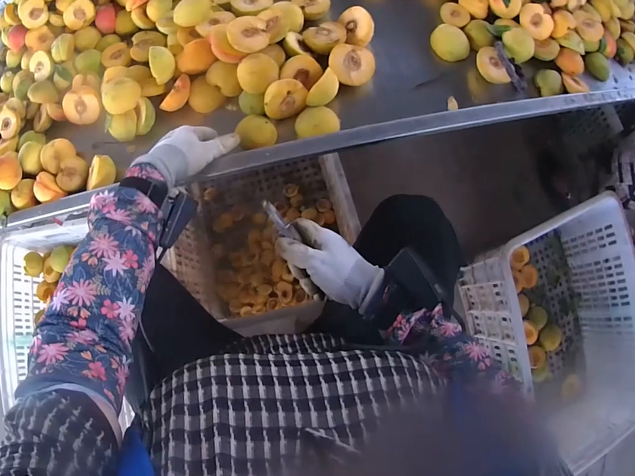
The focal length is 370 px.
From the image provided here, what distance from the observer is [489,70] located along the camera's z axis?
1.603 feet

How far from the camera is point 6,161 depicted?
1.427 ft

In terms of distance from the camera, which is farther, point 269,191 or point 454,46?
point 269,191

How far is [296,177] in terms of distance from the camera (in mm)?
905

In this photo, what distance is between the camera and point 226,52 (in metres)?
0.464

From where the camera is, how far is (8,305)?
2.063ft

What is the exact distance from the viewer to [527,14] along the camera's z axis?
1.571ft

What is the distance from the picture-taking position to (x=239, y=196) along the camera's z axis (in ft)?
2.968

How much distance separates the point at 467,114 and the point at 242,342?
0.437m

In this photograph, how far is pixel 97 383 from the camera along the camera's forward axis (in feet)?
0.803

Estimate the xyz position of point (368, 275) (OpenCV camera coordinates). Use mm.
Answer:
(57, 41, 410)

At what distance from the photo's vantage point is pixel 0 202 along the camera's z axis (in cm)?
45.5

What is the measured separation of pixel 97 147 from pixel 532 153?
1.096 metres

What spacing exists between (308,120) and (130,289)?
1.055 feet

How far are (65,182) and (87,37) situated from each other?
316 millimetres

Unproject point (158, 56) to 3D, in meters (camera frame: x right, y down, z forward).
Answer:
(-0.224, -0.268, 0.459)

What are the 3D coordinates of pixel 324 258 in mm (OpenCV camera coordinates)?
(8, 22, 405)

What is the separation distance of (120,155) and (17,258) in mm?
472

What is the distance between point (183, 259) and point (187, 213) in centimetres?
30.3
